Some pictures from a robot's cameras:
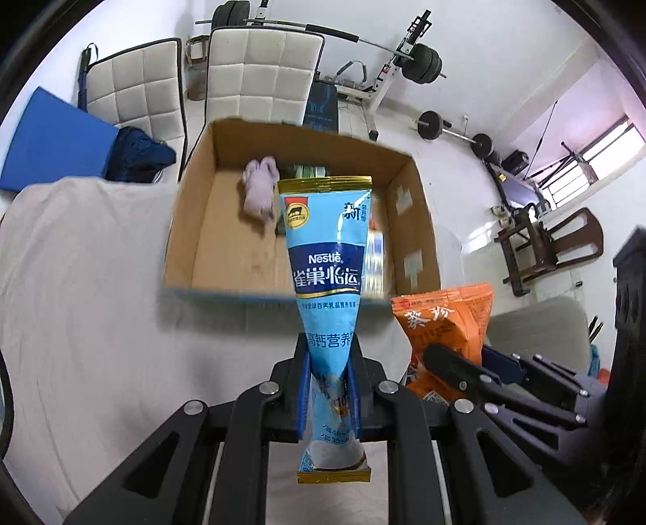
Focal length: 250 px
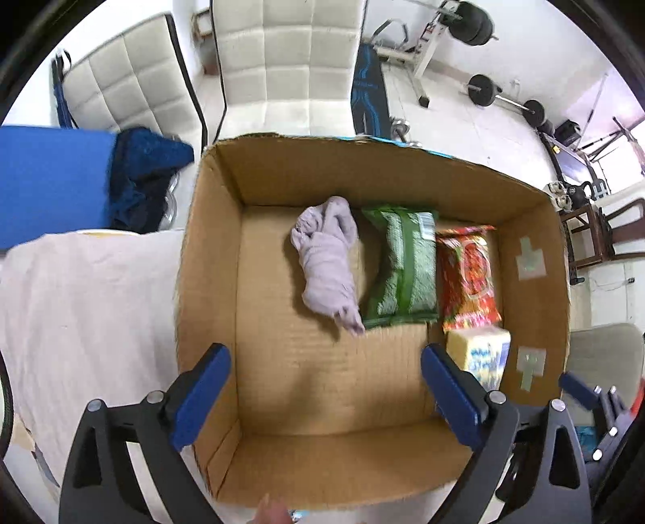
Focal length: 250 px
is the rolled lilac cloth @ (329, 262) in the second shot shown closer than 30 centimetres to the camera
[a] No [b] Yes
[b]
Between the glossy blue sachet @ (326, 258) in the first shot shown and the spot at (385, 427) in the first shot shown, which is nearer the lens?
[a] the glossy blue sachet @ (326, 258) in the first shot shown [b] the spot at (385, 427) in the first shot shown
[b]
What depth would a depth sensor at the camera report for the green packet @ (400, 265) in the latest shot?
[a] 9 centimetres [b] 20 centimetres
[b]
